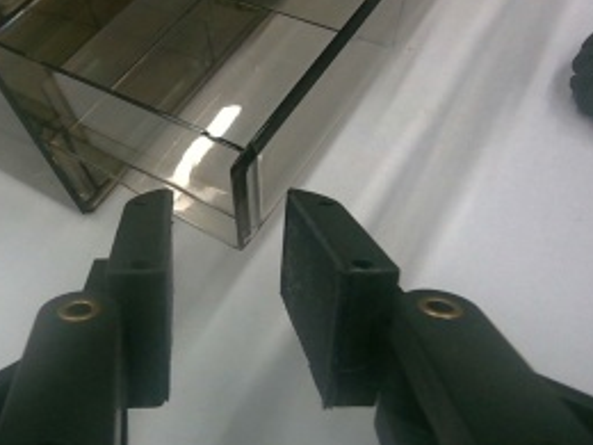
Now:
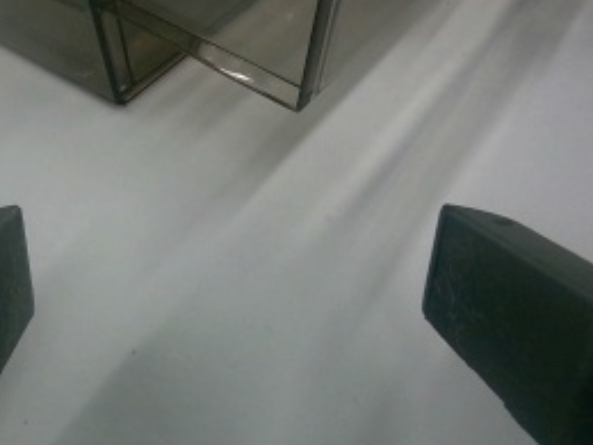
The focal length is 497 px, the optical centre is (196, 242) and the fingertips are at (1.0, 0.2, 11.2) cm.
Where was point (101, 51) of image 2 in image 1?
[56, 174]
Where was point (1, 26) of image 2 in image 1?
out of view
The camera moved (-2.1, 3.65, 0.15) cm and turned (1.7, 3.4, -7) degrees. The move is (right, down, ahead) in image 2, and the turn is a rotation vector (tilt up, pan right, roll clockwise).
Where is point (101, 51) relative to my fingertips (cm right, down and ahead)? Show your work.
Same point in image 1: (56, 174)
Lens distortion: small
Corrected for the turn = (56, 174) rotated by (-1.7, -3.4, 7) degrees = (33, 169)
Disparity in y = 169 - 51 = 118 px
Pixels from centre = 169 - 242 = -73 px
Depth = (focal length · move down - pixels from centre · move ahead) / disparity = (497 · 3.65 - (-73) · 0.15) / 118 = (1814.05 - (-10.95)) / 118 = 1825 / 118 = 15.5 cm
Right of the camera = (x - centre x) · depth / focal length = (101 - 196) · 15.5 / 497 = -3.0 cm
Down from the camera = (y - centre y) · depth / focal length = (51 - 242) · 15.5 / 497 = -6.0 cm
From the fingertips = (right, down, depth) - fingertips = (-3.0, -6.0, 15.5) - (1.0, 0.2, 11.2) = (-4.0, -6.2, 4.3) cm
Between the fingers? no
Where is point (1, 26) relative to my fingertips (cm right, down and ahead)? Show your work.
Same point in image 1: out of view, so can't triangulate
Depth by eye ≈ 18.6 cm
Right of the camera ≈ -7.4 cm
Down from the camera ≈ -8.2 cm
From the fingertips = (right, down, depth) - fingertips = (-7.4, -8.2, 18.6) - (1.0, 0.2, 11.2) = (-8.4, -8.4, 7.4) cm
Between the fingers? no
